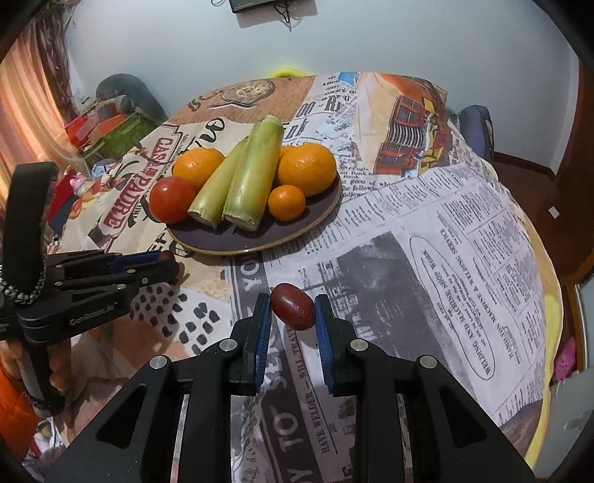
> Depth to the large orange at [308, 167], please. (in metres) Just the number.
0.20
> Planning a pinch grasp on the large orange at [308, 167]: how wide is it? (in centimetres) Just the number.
5
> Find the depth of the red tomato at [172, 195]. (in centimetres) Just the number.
19
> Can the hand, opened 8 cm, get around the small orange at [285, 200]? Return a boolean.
True
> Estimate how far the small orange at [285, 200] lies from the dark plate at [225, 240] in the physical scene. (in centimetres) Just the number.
6
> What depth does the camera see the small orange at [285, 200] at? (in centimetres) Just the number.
20
